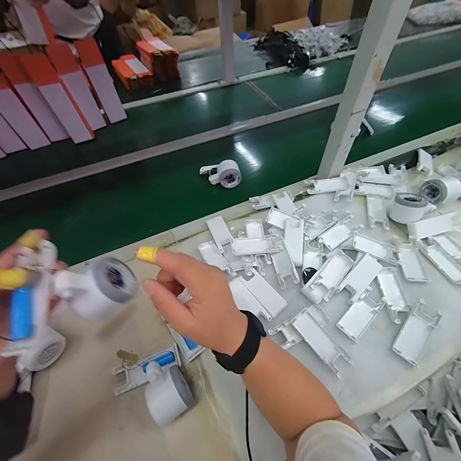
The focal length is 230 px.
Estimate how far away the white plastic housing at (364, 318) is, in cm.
42.4
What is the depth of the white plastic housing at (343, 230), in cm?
51.5
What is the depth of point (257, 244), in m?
0.485
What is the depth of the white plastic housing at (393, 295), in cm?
44.0
